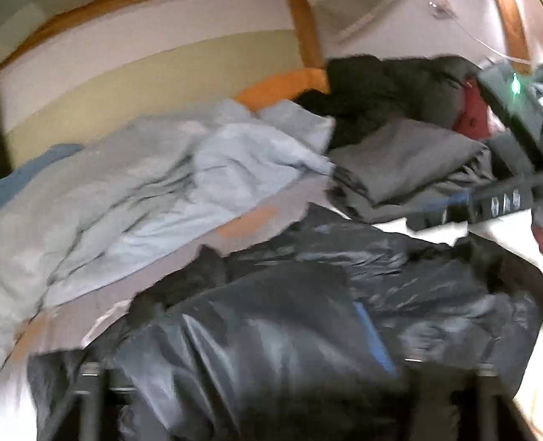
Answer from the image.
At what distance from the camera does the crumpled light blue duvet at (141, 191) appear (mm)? 627 millimetres.
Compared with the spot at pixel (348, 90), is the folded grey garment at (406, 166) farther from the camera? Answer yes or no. No.
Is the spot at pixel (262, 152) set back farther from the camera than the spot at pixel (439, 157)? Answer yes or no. Yes.
